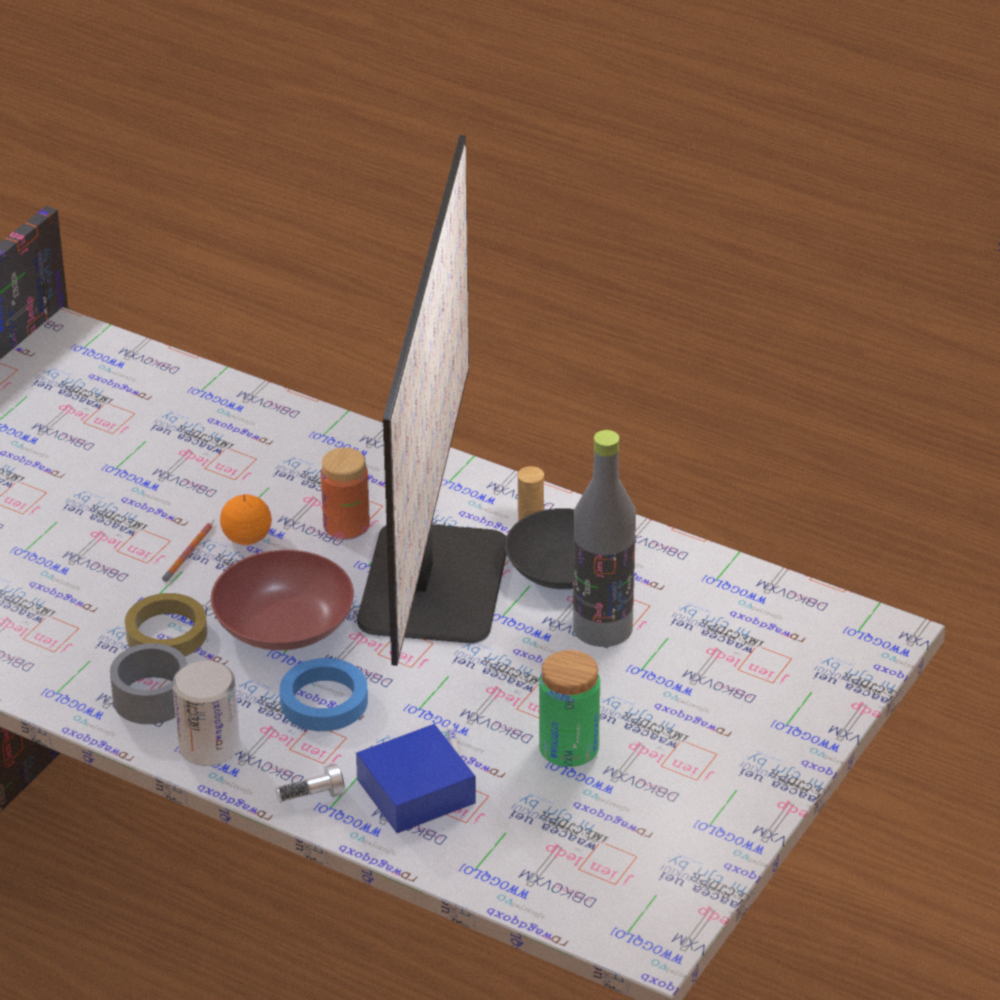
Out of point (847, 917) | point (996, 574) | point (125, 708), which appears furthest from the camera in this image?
point (996, 574)

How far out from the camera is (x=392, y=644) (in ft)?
12.509

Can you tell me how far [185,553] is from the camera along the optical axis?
4176 millimetres

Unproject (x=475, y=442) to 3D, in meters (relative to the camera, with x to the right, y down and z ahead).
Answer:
(-0.043, -0.100, 5.632)

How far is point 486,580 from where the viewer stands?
4.130 metres

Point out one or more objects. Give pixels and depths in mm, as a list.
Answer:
- bottle (604,552): 3947 mm
- box (416,778): 3794 mm

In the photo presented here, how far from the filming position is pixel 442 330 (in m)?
3.988

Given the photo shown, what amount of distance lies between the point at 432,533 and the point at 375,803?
0.498 meters

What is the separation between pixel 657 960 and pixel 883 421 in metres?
2.203

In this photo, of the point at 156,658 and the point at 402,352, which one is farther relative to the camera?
the point at 156,658

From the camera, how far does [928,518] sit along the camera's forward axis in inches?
215.05

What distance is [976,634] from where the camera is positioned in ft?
17.159

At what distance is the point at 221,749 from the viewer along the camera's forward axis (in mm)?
3863

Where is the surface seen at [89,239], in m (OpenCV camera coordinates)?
(-0.777, -0.493, 6.128)

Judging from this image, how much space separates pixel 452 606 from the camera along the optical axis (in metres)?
4.090

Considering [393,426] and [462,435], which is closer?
[393,426]

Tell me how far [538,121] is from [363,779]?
283.7 centimetres

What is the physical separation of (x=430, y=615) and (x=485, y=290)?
198.7 cm
